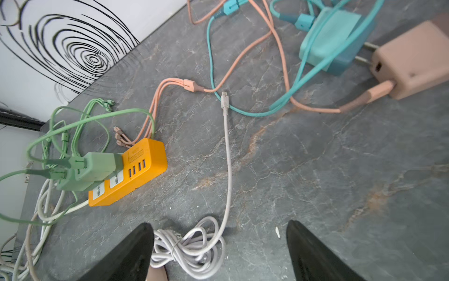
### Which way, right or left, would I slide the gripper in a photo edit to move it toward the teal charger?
right

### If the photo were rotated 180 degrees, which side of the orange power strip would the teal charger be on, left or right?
left

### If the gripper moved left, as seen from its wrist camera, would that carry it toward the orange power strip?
yes

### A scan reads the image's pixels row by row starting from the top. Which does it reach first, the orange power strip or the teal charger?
the teal charger

